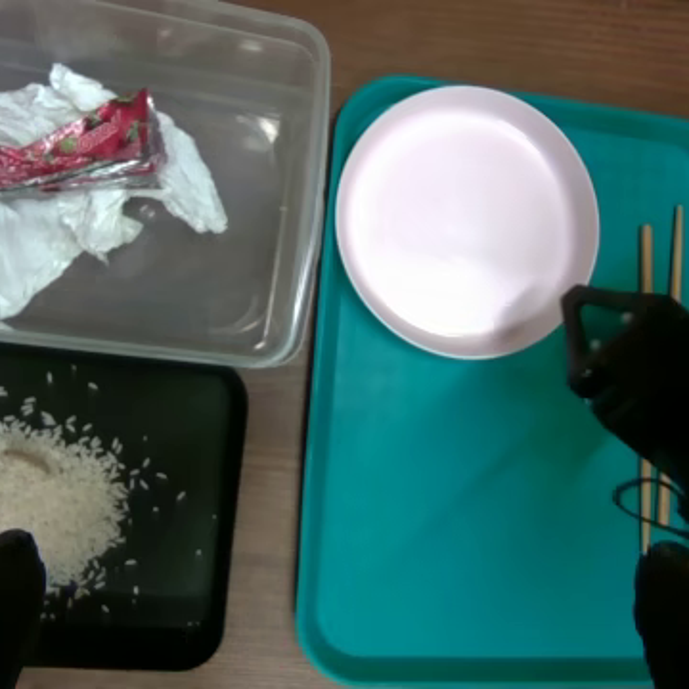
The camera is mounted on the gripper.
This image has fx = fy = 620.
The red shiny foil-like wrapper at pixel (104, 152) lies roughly 0.335 m from the fingertips.
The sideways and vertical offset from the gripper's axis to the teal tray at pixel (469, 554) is 0.088 m to the right and 0.251 m down.
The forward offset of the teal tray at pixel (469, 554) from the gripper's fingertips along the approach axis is 0.257 m.
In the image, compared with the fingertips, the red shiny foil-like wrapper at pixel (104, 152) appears higher.
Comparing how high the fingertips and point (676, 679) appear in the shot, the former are higher.
